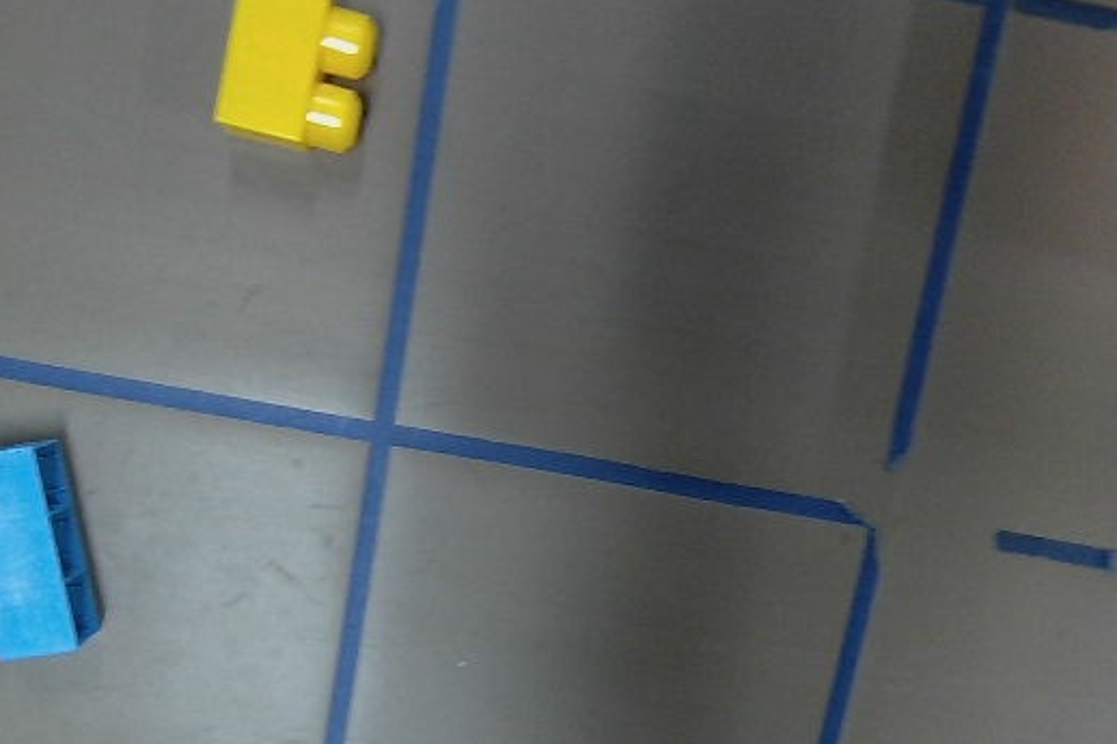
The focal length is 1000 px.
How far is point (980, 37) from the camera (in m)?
0.445
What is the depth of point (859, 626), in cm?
48.7
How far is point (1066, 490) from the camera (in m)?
0.477
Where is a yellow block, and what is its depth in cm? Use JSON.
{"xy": [290, 39], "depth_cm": 41.6}
